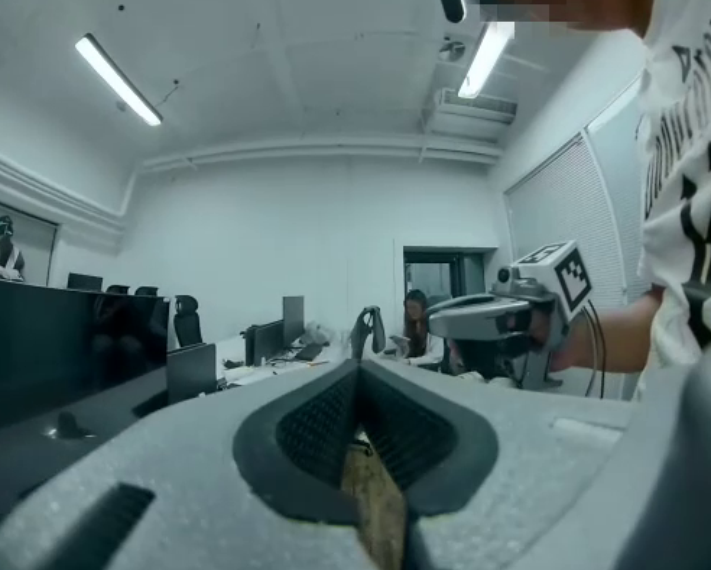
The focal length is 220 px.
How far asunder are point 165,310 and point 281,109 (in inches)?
108.82

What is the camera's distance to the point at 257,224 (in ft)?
7.915

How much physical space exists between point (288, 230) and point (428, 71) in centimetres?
237.8

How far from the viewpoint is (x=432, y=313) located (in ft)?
0.759

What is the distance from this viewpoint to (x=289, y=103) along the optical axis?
1.934m

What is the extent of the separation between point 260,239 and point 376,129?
6.926 ft

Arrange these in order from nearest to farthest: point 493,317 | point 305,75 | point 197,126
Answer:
point 493,317
point 305,75
point 197,126

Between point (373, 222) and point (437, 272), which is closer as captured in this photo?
point (373, 222)

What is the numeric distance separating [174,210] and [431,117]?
3538 millimetres

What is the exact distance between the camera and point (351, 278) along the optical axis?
2368mm

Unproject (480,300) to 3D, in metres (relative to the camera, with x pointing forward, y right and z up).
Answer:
(0.248, 0.154, -0.021)

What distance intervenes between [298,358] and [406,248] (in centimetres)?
161.2

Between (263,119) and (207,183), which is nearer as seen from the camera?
(263,119)

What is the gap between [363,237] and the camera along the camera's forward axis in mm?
2382

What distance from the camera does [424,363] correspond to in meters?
1.629

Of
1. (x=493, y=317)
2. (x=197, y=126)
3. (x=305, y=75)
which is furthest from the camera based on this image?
(x=197, y=126)

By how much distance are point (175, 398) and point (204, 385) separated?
17.2cm

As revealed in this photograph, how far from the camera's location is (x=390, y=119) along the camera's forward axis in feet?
7.574

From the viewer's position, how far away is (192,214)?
242.9cm

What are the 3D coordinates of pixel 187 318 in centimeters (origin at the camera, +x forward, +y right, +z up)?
(163.1, -145.1, -32.8)

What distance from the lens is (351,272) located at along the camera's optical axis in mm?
2369

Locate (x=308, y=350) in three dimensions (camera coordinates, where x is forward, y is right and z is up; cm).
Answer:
(176.8, -38.5, -54.7)

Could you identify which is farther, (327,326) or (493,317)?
(327,326)
